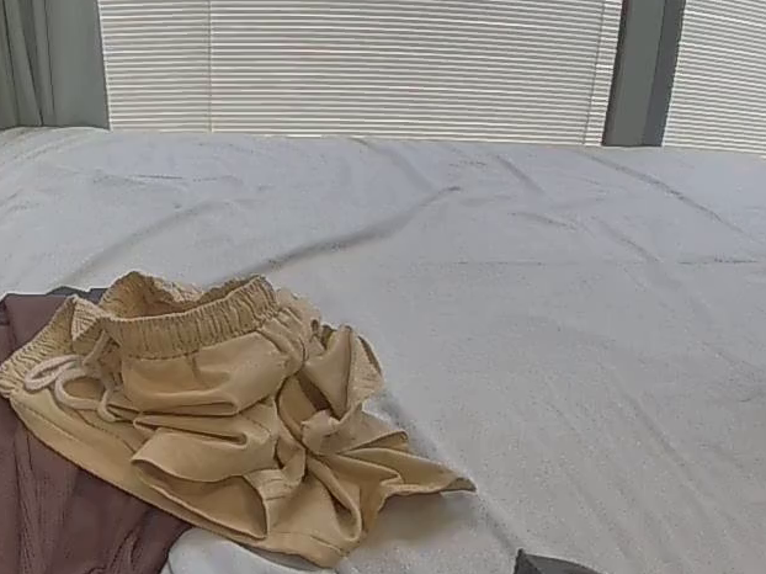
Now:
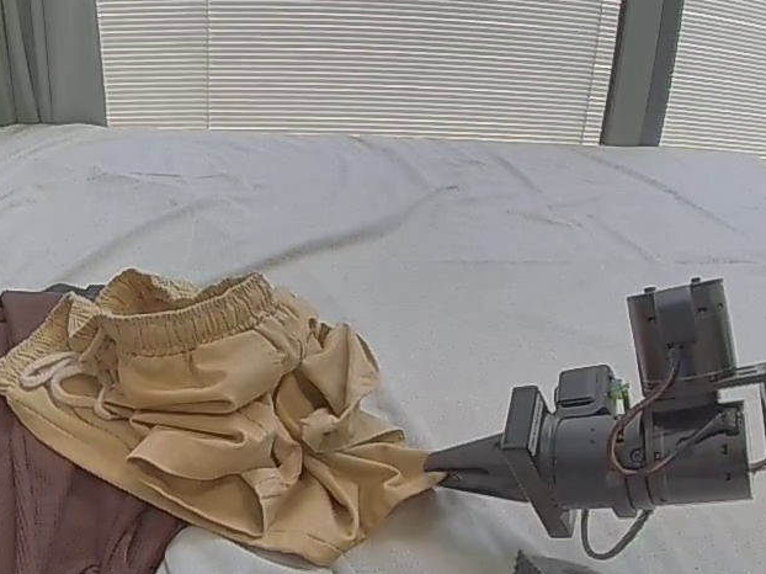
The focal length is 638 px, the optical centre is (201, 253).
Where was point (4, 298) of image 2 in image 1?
[7, 301]
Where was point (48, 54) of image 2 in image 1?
[50, 57]
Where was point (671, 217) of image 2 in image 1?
[675, 217]
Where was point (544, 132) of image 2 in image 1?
[546, 132]
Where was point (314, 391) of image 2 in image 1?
[316, 393]
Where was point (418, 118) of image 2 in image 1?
[420, 120]
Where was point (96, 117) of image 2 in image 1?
[99, 120]
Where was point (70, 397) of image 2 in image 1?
[74, 399]
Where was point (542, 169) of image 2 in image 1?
[544, 170]
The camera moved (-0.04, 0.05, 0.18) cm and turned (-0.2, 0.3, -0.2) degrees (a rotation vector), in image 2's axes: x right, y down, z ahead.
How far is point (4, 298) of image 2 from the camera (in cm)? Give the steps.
Same point in image 1: (7, 301)
Lens distortion: small
With the camera's turn undone = (7, 301) rotated by (0.2, -0.3, 0.2) degrees = (3, 298)
Parallax in x = 3 - 4 = -1 px, too small to triangulate
Estimated depth ~ 54.6 cm
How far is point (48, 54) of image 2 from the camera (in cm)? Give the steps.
Same point in image 1: (50, 57)
Lens distortion: small
With the camera's turn undone = (50, 57) rotated by (0.2, -0.3, 0.2) degrees = (47, 54)
Parallax in x = 47 - 48 = -1 px, too small to triangulate
Estimated depth ~ 132.7 cm
